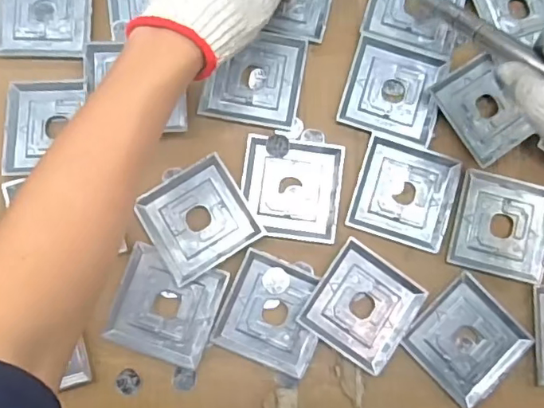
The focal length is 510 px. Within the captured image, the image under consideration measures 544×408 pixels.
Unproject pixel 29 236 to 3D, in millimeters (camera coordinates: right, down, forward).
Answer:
(-129, 17, 277)

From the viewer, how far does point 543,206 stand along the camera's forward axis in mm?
468

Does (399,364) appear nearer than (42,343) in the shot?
No

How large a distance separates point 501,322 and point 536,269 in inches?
2.29

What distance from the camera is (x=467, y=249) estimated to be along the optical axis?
46.9 centimetres

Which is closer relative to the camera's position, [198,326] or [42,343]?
[42,343]

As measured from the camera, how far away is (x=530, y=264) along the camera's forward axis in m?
0.466

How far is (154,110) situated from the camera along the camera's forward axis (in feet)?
1.108

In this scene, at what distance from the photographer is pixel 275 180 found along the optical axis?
47.4 centimetres

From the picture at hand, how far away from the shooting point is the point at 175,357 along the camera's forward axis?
461mm

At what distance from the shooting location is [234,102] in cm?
48.1

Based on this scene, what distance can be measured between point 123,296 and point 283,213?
0.161 meters

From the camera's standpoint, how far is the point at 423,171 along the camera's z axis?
1.558ft

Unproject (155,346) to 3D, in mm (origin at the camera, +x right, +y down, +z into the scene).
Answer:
(-103, 127, 462)

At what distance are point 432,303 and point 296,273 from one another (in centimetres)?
12.6

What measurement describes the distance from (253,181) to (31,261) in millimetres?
235

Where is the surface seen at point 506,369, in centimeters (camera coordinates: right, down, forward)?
(21.0, 14.8, 45.6)

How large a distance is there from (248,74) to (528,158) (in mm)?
277

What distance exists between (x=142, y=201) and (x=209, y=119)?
0.097m

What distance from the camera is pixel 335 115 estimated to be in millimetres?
479

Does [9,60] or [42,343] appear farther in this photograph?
[9,60]
